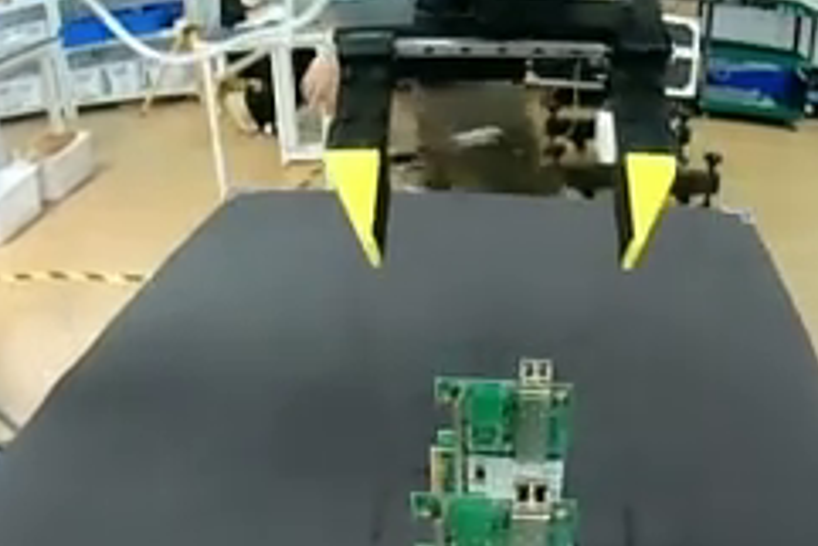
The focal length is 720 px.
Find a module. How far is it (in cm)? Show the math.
Position in the image: (497, 520)
Edges: (410, 501), (573, 505)
Apparent size = √((573 - 410)² + (505 - 501)²) = 163 px
Actual size ≈ 6.5 cm
Depth = focal length · actual size / apparent size = 720 · 6.5 / 163 = 28.7 cm
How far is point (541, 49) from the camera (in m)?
0.278
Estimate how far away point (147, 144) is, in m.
3.536
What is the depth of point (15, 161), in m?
2.865
